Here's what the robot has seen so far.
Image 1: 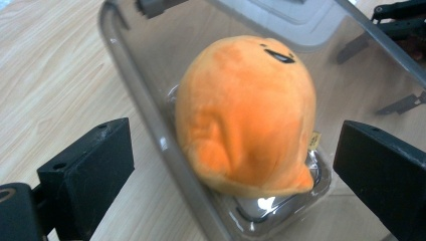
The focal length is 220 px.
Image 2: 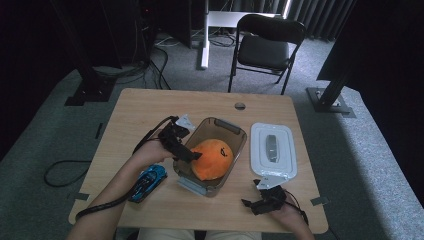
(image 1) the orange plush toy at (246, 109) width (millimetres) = 111
